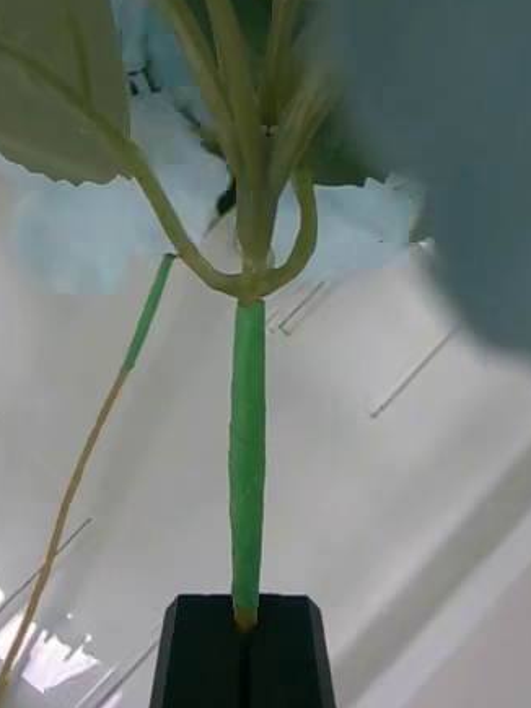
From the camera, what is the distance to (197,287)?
25.9cm

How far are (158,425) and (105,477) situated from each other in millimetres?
29

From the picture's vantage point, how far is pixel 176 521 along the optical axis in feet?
0.84

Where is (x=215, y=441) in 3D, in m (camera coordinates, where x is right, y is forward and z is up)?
(-0.020, 0.257, -0.034)

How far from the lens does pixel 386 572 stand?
259 mm

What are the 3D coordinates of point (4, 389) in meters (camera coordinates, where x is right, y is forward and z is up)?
(-0.104, 0.254, -0.014)

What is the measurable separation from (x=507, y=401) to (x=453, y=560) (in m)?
0.07

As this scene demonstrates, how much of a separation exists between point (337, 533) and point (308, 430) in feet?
0.14

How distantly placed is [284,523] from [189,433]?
5.1 centimetres

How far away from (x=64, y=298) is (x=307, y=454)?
116 millimetres

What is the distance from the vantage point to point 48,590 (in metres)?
0.25

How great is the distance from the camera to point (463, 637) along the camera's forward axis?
262 millimetres

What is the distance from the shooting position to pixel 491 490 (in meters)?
0.26

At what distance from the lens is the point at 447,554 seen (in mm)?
260

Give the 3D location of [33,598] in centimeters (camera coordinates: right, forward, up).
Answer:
(-9.0, 25.2, -9.4)

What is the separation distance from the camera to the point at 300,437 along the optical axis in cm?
25.9

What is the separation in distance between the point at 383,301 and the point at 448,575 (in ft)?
0.36

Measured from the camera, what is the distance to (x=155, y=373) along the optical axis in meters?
0.26
